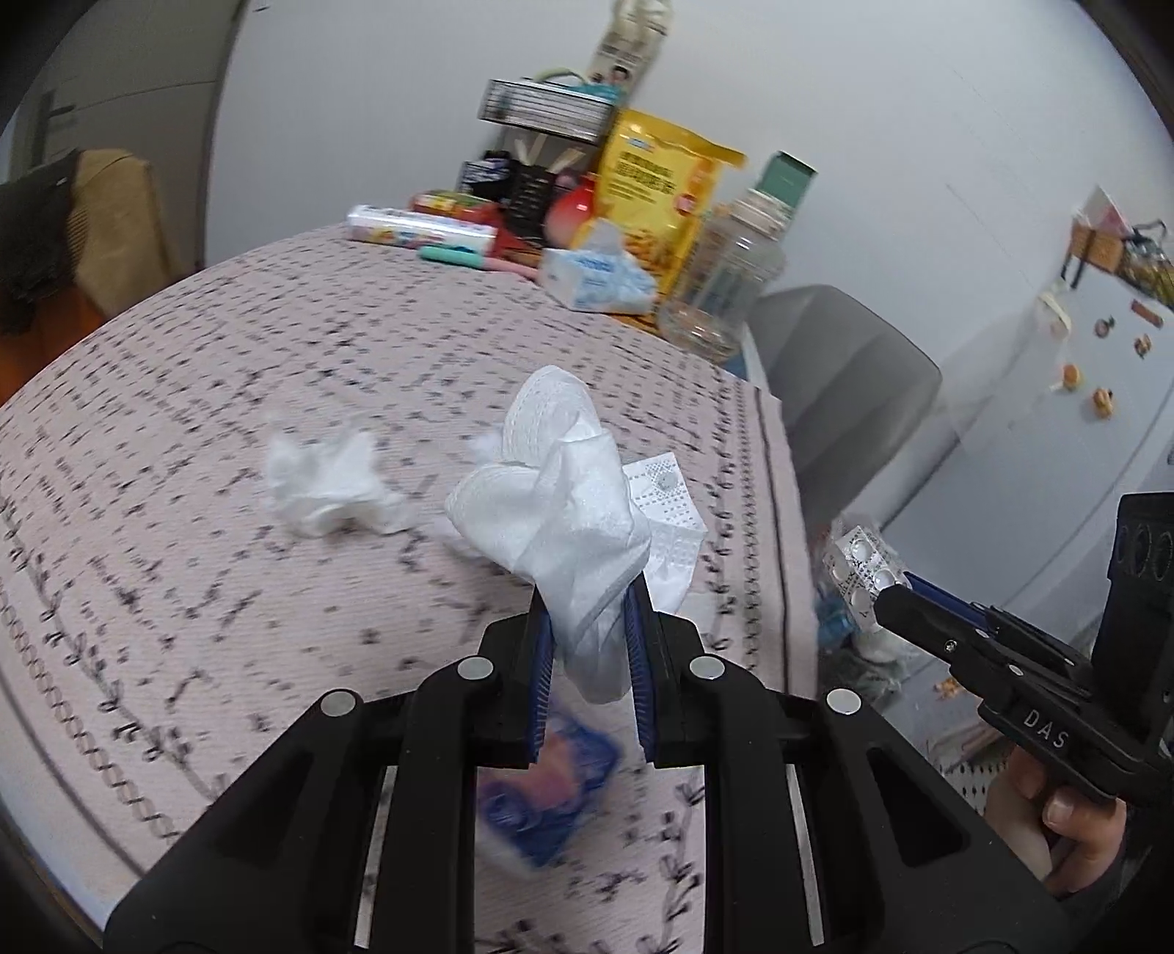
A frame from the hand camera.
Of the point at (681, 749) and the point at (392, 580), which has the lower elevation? The point at (392, 580).
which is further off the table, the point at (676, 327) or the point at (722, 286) The point at (722, 286).
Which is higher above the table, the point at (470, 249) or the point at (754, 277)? The point at (754, 277).
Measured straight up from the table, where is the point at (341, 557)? 0 millimeters.
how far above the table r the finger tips 92 millimeters.
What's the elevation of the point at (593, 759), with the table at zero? 15 millimeters.
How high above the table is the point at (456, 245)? 22 millimeters.
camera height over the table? 198 millimeters.
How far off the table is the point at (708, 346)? 18 millimeters.
